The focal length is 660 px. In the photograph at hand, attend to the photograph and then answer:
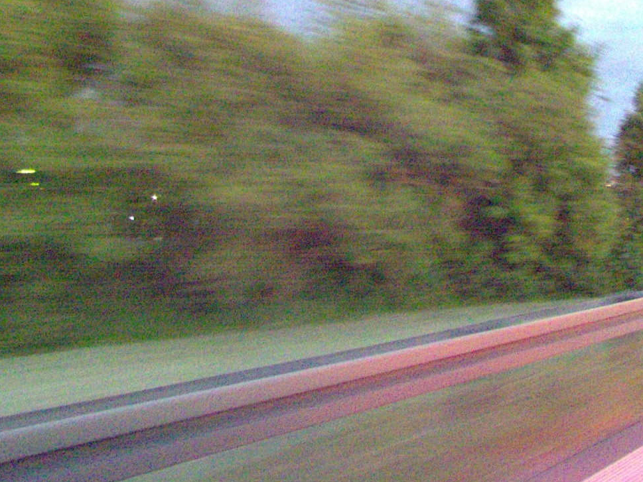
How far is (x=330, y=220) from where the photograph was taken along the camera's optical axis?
1353 centimetres

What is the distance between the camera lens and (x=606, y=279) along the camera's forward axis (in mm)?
18081

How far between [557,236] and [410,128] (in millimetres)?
5661

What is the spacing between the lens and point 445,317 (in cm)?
1349

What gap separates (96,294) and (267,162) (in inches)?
170

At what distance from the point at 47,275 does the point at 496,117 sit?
9.50 meters

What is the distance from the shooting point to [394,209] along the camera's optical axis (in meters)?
11.9

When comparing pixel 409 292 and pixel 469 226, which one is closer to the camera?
pixel 409 292

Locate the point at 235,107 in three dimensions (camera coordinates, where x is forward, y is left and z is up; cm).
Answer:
(1327, 175, 261)

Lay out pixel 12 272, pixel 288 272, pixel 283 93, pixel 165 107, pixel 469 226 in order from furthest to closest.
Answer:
pixel 469 226
pixel 283 93
pixel 288 272
pixel 12 272
pixel 165 107

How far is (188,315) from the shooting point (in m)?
12.7

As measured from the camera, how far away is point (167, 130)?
40.0 ft

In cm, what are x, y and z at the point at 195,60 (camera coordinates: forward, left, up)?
(1167, 227, 311)

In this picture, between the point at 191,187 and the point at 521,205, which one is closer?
the point at 191,187

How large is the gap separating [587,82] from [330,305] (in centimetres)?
757

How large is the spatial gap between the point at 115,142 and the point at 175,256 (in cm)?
357

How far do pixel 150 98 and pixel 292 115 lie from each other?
2944 mm

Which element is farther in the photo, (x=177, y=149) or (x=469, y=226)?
(x=469, y=226)

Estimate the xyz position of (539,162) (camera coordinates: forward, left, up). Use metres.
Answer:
(17.20, -5.71, 1.97)

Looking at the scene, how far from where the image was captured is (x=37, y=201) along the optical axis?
37.1ft

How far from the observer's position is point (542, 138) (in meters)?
15.6

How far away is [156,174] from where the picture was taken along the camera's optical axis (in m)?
11.2

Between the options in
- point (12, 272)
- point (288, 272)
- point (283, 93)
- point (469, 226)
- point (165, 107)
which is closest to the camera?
point (165, 107)
